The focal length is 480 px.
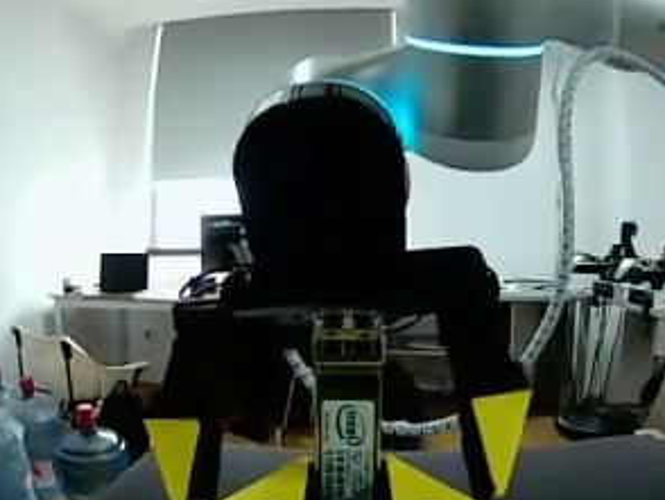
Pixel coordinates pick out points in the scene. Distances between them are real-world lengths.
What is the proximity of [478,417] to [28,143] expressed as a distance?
275.0 centimetres

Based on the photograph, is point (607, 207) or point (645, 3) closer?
point (645, 3)

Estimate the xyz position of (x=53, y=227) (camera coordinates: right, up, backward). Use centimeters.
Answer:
(-163.5, 15.6, -244.8)

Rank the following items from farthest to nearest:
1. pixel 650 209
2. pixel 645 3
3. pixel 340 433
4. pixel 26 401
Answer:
pixel 650 209 > pixel 26 401 > pixel 645 3 > pixel 340 433

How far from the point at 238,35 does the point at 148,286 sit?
5.787 ft

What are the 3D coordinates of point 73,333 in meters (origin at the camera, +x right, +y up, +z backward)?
(-1.606, -0.493, -2.603)

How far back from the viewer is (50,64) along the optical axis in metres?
2.32

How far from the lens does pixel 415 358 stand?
274.2 centimetres

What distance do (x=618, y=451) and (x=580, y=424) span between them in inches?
43.18

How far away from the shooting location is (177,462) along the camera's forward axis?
136mm

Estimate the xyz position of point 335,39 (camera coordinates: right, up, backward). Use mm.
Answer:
(15, 1383, -2912)

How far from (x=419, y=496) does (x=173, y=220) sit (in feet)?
10.42

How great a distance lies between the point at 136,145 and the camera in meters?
3.08

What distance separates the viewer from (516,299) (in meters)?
2.38

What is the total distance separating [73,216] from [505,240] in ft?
8.84

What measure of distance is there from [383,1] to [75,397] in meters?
2.82

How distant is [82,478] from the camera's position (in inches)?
48.95

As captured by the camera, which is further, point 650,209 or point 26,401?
point 650,209

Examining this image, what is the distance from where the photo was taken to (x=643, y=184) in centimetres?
263.8

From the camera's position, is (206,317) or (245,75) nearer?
(206,317)

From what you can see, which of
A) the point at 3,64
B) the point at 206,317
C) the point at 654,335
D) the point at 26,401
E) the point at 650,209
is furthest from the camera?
the point at 650,209

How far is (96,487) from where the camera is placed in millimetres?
1251

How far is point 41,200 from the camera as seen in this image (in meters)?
2.33
